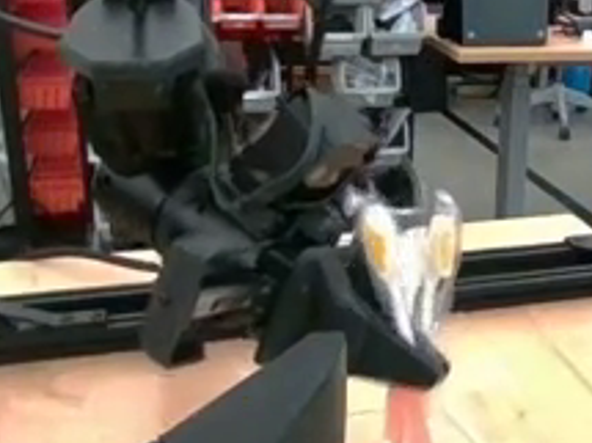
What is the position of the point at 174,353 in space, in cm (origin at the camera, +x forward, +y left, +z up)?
(38.1, 4.8, -5.5)

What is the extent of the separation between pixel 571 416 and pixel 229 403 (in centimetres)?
50.3

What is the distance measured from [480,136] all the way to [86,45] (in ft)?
12.019

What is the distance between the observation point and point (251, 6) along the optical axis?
2156 millimetres

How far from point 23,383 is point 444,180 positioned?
2895mm

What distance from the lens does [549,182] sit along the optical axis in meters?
3.497

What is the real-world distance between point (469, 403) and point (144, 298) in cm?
25.4

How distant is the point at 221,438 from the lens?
0.077m

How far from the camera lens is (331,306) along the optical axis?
40.2 centimetres

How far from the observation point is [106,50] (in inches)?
15.65

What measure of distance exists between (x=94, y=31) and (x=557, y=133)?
3.968 metres

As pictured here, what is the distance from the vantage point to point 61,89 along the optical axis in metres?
2.560

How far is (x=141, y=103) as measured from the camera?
0.411 metres

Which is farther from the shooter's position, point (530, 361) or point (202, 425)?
point (530, 361)

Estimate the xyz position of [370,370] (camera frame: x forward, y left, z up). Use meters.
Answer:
(0.401, -0.035, -0.067)

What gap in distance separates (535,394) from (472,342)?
0.251 feet

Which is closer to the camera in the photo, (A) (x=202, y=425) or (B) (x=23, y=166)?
(A) (x=202, y=425)

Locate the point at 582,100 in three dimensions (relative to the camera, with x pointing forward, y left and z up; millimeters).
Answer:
(4361, -1457, 614)

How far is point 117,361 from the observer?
2.069 feet

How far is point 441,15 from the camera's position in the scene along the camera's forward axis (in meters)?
2.279

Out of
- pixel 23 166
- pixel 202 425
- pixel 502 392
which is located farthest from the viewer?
pixel 23 166

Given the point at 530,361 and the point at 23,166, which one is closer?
the point at 530,361

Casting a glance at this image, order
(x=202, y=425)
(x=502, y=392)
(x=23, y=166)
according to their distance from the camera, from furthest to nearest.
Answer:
(x=23, y=166), (x=502, y=392), (x=202, y=425)
